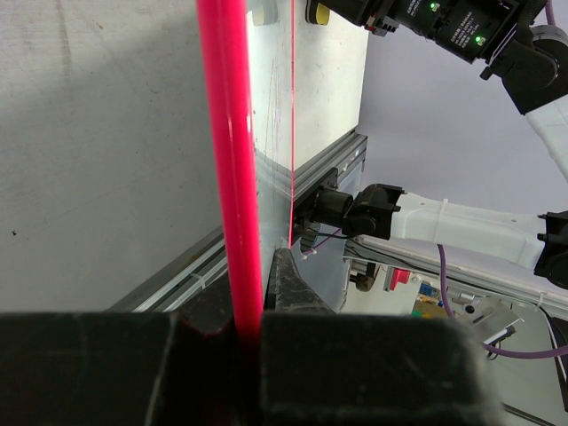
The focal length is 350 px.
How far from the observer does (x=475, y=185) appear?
29.83 inches

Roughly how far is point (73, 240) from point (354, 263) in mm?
1086

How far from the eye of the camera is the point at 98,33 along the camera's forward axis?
0.705 feet

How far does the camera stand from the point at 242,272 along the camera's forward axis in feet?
0.213

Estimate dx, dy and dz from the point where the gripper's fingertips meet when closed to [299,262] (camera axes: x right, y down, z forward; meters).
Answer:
(0.047, 0.068, 0.499)

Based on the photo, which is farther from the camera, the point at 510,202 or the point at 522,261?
the point at 510,202

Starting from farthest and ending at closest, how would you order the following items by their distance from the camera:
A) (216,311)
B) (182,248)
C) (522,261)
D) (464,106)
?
(464,106)
(522,261)
(182,248)
(216,311)

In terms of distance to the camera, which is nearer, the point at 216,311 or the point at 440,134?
the point at 216,311

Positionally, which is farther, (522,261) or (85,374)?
(522,261)

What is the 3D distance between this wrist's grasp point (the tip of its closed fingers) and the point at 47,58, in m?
0.169

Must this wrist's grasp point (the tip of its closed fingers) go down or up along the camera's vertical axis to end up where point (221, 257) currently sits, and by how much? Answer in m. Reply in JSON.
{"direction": "down", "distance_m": 0.032}

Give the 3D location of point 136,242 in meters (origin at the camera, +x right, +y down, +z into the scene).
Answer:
(-0.117, 0.022, 0.288)

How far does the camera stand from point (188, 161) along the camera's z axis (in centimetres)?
31.7

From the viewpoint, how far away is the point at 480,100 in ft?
2.227

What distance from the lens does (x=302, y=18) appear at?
0.425 metres

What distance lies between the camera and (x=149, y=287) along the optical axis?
315mm

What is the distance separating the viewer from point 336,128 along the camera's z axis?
0.635m

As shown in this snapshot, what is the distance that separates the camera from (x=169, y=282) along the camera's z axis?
1.112 ft

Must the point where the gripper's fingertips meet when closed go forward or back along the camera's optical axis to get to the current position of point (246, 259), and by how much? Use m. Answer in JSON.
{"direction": "back", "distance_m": 0.086}

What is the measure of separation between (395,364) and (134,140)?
0.266 meters

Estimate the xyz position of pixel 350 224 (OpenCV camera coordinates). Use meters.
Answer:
(0.117, 0.014, 0.563)

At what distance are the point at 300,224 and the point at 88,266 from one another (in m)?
0.379

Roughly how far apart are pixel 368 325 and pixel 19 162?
22.7 centimetres

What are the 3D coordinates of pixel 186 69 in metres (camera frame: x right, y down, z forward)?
(-0.075, -0.121, 0.286)

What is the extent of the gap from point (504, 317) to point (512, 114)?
47.1 cm

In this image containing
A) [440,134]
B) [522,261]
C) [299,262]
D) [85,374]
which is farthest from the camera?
[440,134]

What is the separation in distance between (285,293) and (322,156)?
0.548 metres
